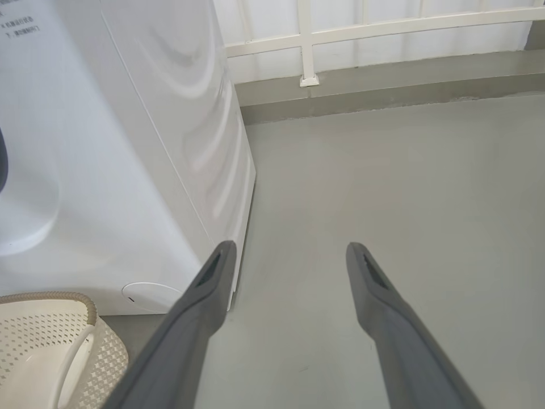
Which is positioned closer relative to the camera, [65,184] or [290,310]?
[65,184]

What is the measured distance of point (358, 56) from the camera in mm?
1001

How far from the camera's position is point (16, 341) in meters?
0.48

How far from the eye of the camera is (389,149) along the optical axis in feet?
2.51

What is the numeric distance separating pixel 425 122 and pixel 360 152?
0.825ft

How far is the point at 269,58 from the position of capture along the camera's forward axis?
0.95 m

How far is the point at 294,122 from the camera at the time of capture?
97.8 centimetres

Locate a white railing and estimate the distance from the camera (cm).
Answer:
(431, 23), 83.5 cm

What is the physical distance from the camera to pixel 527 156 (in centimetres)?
63.7

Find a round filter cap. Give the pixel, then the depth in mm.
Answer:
[150,295], 429 mm

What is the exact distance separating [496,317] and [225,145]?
515 millimetres

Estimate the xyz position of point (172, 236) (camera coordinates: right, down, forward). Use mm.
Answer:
(-119, 38, 334)

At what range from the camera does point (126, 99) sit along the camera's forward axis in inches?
9.92

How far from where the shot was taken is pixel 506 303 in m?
0.40

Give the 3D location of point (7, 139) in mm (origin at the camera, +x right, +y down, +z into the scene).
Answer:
(-269, -66, 279)

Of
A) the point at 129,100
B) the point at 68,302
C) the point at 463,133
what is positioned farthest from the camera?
the point at 463,133

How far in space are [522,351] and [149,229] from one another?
1.675 feet

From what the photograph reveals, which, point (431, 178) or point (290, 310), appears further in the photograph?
point (431, 178)

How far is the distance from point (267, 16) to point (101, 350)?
947mm
